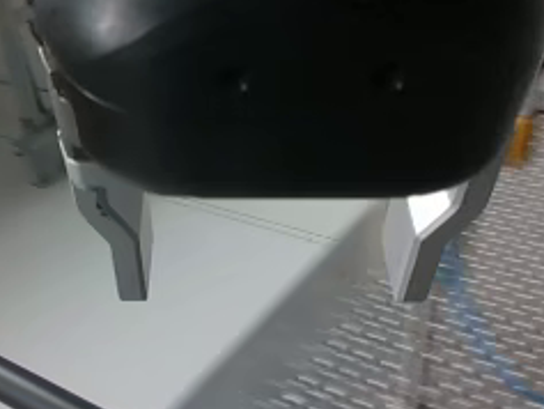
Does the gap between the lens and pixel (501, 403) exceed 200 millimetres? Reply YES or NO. YES
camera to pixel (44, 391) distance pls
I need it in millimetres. Close to 498 millimetres.
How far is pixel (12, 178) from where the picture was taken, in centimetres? Somewhere near 223.3 centimetres.
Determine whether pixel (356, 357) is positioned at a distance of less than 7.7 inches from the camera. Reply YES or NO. NO
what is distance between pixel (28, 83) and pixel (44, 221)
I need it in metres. Straight line: 0.413 metres.
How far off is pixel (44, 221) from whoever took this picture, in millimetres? Pixel (44, 221) sits about 1983 millimetres away.
